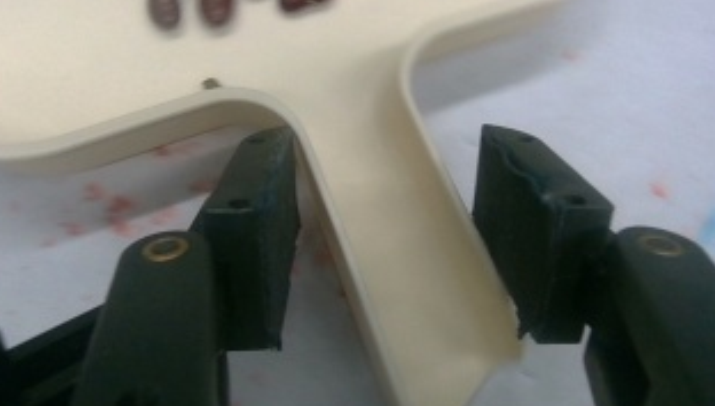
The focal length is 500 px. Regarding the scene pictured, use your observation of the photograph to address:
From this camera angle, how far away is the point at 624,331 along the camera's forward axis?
0.229ft

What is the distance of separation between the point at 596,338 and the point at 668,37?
102 mm

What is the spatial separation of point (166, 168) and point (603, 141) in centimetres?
11.0

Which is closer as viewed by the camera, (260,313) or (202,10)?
(260,313)

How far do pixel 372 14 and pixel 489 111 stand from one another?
40mm

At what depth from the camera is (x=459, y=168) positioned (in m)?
0.123

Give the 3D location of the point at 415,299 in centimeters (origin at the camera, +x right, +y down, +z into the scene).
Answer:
(1.3, 2.2, 11.5)

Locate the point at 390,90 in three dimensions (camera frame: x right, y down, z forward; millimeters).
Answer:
(8, -29, 126)

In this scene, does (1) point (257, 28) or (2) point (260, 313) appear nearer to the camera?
(2) point (260, 313)

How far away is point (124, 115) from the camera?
110 millimetres

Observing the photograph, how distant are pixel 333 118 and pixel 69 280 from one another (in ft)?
0.231

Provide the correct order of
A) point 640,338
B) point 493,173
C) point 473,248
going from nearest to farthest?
point 640,338 → point 493,173 → point 473,248

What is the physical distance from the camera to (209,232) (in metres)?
0.077

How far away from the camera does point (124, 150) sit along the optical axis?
0.114m

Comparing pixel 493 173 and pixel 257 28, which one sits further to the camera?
pixel 257 28

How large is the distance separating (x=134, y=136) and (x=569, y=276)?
9.4 centimetres

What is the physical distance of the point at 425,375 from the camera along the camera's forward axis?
0.366 ft

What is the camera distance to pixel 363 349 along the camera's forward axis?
11.1 centimetres

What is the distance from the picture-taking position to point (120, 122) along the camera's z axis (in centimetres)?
10.9

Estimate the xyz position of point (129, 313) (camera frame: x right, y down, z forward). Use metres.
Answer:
(-0.029, 0.014, 0.062)

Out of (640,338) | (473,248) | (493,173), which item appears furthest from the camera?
(473,248)

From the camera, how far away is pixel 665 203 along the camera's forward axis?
12.6cm

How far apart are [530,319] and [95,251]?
0.305 feet
